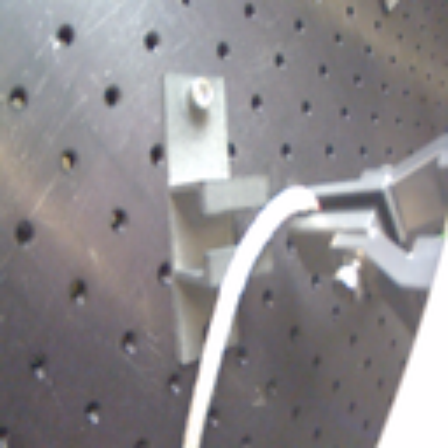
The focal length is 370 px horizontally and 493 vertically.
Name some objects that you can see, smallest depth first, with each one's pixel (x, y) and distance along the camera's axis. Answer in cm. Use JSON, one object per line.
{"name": "gray metal bracket", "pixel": [204, 201], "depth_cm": 11.7}
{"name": "metal bolt", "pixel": [201, 96], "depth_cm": 14.0}

